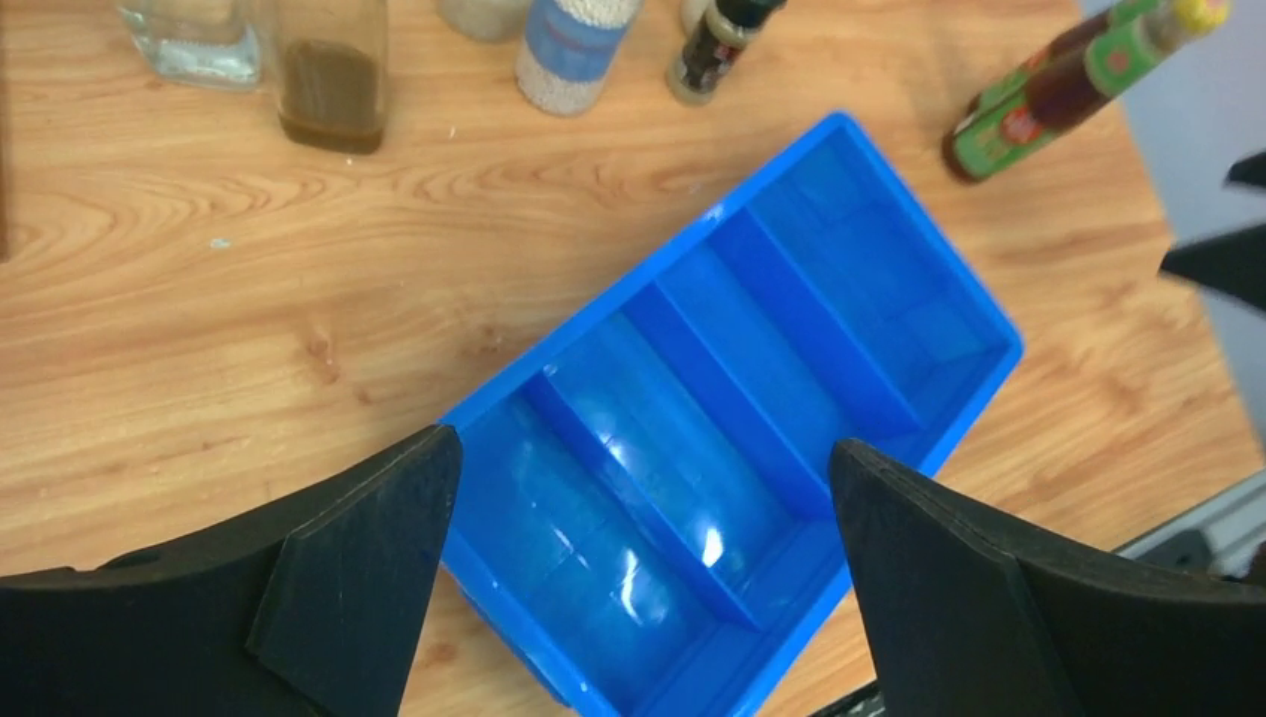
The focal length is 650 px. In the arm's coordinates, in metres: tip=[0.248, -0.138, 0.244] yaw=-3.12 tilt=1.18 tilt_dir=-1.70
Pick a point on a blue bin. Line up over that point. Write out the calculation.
Blue bin: at (806, 329)
Spot straight below the gripper: (505, 505)
Error right in the picture ≈ 0.183 m
Error up in the picture ≈ 0.119 m
Picture right, in the arm's axes = (cos(yaw), sin(yaw)) = (cos(-3.12), sin(-3.12)) = (-1.000, -0.022)
Picture up, in the arm's axes = (-sin(yaw), cos(yaw)) = (0.022, -1.000)
Move = error right × picture right + error up × picture up = 0.183 × (-1.000, -0.022) + 0.119 × (0.022, -1.000) = (-0.180, -0.123) m
Goal = tip + move = (0.248, -0.138) + (-0.180, -0.123) = (0.068, -0.261) m
Distance to move = √((-0.180)² + (-0.123)²) = 0.218 m
Lined up already (within 0.02 m)? 0.218 ≥ 0.02, so no
